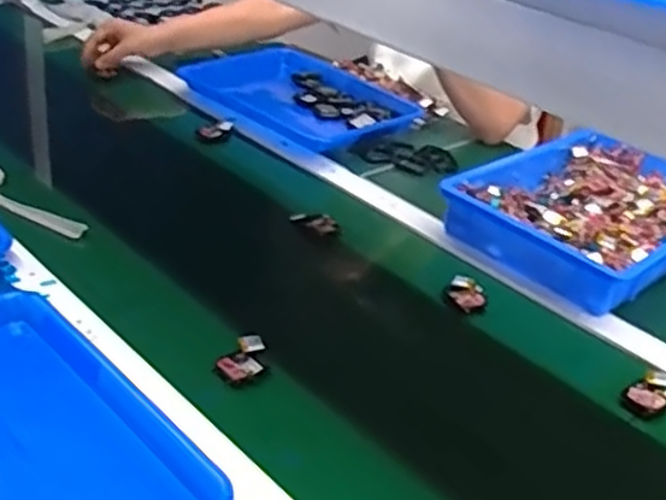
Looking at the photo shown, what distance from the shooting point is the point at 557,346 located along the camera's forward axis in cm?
79.0

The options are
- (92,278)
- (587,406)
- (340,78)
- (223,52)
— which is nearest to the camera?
(587,406)

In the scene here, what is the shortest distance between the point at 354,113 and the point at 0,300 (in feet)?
1.962

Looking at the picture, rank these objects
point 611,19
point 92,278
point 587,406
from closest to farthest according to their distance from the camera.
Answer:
point 611,19, point 587,406, point 92,278

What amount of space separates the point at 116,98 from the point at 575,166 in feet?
2.251

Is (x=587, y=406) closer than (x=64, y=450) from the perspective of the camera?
No

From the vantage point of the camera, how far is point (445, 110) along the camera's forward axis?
1.237 metres

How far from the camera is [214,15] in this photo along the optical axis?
1.277 meters

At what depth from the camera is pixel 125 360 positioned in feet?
2.344

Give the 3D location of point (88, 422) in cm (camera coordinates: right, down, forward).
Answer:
(-19.7, 13.9, 63.2)

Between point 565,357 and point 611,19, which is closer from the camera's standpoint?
point 611,19

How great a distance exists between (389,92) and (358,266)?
0.885 ft

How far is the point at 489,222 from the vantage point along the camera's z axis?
3.003 feet

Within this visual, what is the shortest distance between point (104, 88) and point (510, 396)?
788 mm

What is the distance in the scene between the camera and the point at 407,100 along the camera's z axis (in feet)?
3.980

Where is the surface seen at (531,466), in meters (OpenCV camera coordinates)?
(0.196, 0.214, 0.794)

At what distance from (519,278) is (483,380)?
0.130 meters

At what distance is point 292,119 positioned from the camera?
1136 millimetres

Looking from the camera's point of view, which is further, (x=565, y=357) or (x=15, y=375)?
(x=565, y=357)

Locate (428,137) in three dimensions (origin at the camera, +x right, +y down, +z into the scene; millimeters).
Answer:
(138, -163, 1181)

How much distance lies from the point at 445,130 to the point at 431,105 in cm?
4.7

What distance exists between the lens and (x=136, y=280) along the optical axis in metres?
0.879

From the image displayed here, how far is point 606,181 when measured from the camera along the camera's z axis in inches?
40.50
